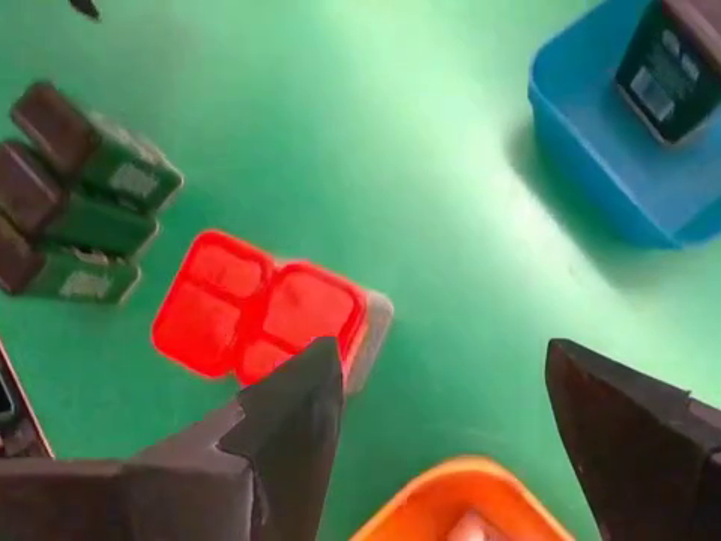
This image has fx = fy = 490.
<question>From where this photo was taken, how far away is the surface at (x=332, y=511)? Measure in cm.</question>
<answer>30.1 cm</answer>
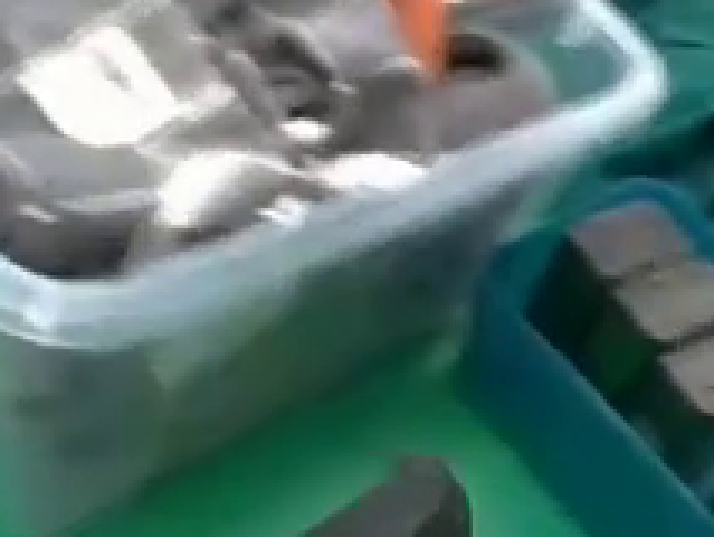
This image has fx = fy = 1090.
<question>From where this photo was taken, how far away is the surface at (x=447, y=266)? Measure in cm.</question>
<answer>41.6 cm</answer>
